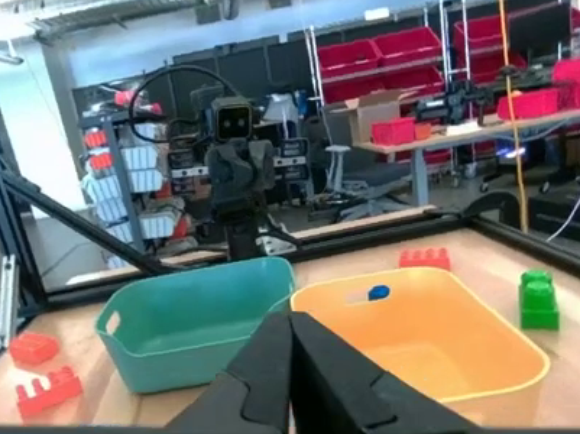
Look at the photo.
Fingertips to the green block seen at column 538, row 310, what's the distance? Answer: About 42 centimeters.
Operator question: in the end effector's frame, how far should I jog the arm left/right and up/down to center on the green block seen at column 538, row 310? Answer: Right 26 centimeters, down 15 centimeters.
